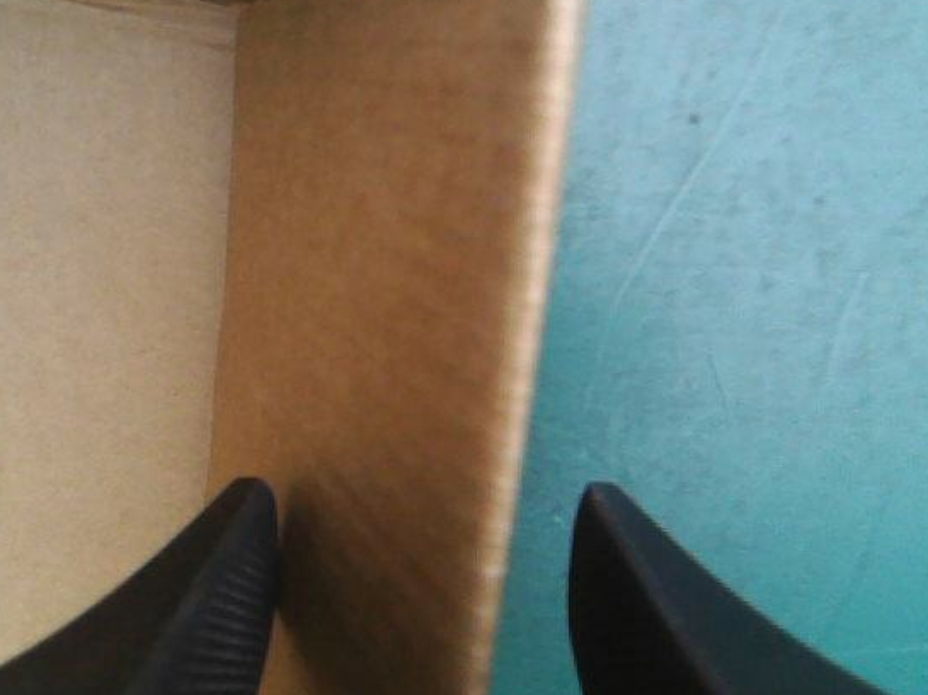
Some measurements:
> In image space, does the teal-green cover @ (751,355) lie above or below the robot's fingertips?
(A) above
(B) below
(A)
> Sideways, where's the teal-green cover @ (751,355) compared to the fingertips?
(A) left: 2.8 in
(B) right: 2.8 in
(B)
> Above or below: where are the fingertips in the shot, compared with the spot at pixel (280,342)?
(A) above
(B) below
(B)
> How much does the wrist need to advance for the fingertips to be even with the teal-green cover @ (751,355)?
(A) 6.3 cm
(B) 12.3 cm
(A)
